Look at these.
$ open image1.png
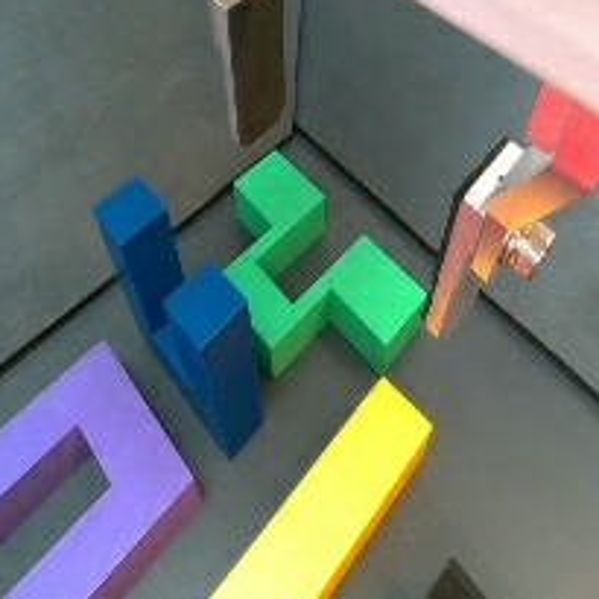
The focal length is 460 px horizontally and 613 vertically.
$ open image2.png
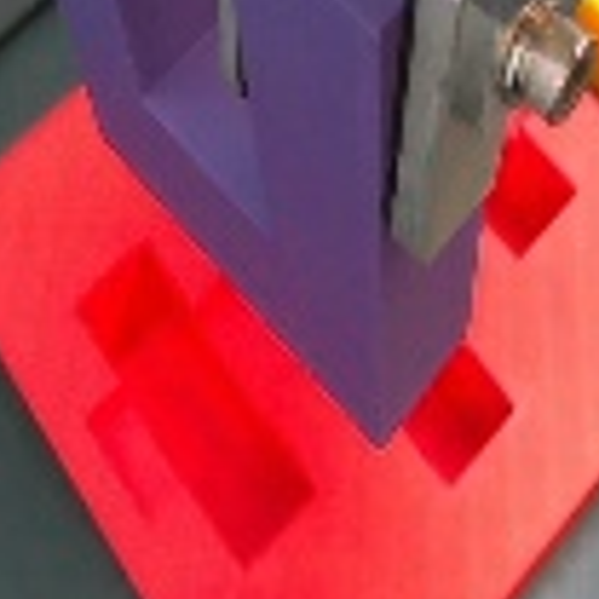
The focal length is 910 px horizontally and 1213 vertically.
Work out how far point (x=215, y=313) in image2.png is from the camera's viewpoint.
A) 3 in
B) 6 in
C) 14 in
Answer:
C) 14 in
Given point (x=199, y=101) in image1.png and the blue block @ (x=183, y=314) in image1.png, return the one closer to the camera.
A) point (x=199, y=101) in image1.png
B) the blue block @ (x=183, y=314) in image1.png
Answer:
B) the blue block @ (x=183, y=314) in image1.png
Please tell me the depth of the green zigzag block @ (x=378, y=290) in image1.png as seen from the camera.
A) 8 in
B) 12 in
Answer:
B) 12 in
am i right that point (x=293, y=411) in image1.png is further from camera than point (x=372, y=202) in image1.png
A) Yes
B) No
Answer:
B) No
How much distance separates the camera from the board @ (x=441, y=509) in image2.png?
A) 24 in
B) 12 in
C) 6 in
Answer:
B) 12 in
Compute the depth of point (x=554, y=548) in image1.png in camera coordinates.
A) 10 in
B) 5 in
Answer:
A) 10 in
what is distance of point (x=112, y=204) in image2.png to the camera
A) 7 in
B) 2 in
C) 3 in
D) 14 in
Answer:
D) 14 in
